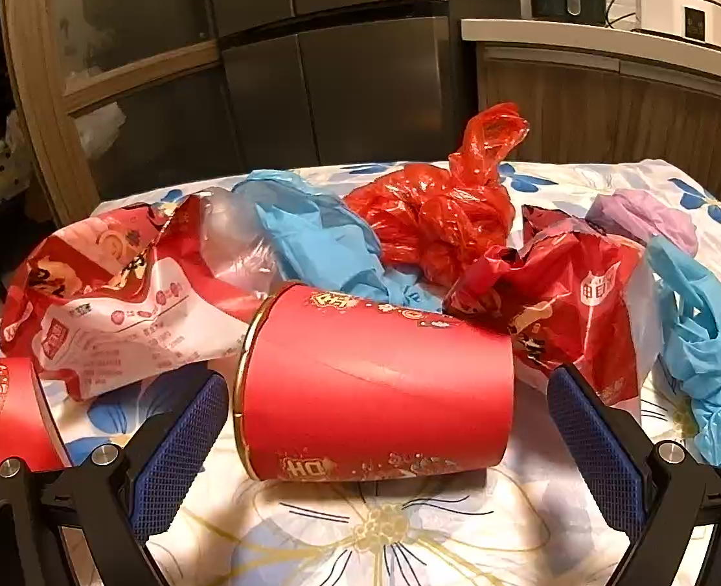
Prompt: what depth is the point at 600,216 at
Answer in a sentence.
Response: The depth at the point at 600,216 is 0.237m.

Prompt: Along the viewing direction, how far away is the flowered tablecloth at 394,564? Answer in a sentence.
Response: The flowered tablecloth at 394,564 is at a depth of 0.111m.

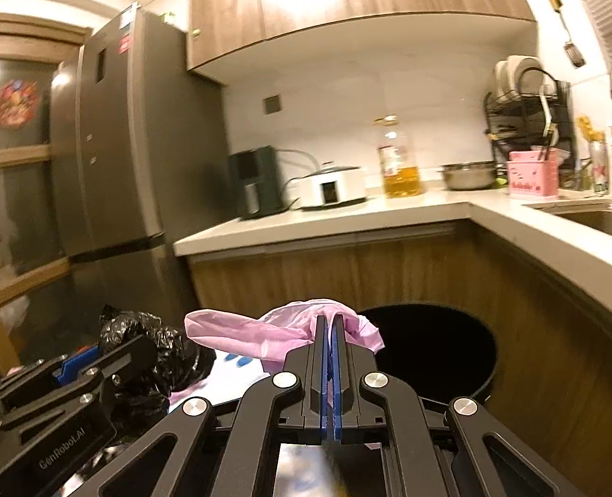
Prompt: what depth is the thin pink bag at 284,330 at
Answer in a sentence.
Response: The depth at the thin pink bag at 284,330 is 0.135m.

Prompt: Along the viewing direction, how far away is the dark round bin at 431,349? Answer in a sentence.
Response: The dark round bin at 431,349 is at a depth of 0.368m.

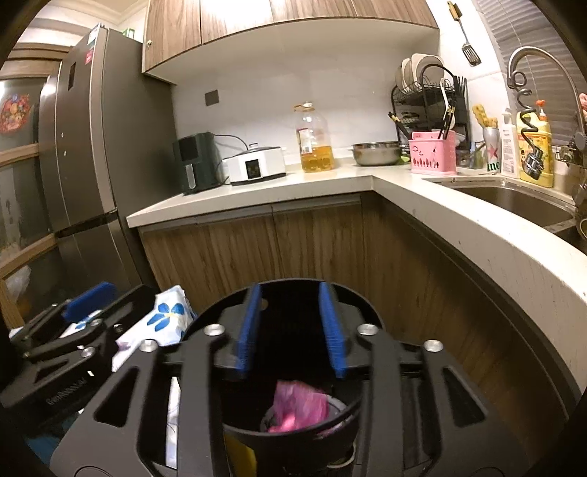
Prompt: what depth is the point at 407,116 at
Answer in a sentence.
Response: The depth at the point at 407,116 is 0.951m.

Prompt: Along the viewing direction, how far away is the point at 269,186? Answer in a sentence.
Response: The point at 269,186 is at a depth of 0.727m.

